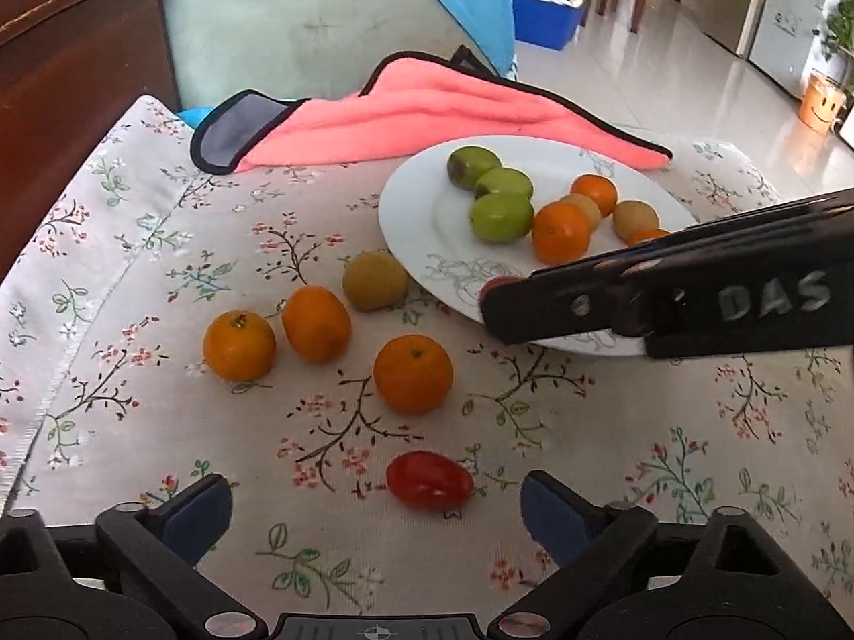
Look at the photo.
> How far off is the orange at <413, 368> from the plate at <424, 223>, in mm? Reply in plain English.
distance from the plate at <424, 223> to the orange at <413, 368> is roughly 113 mm
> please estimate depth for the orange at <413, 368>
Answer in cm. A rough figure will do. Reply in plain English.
The estimated depth of the orange at <413, 368> from the camera is 19 cm.
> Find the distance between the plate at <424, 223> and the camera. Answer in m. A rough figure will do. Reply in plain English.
From where the picture was taken, the plate at <424, 223> is about 0.27 m away.
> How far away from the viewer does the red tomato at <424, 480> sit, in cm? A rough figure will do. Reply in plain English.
Along the camera's viewing axis, the red tomato at <424, 480> is 17 cm out.
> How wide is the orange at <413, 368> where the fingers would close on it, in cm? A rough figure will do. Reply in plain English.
For the orange at <413, 368>, the width is 3 cm.
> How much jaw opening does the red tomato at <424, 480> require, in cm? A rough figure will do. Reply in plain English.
Width-wise, the red tomato at <424, 480> comes in at 2 cm.
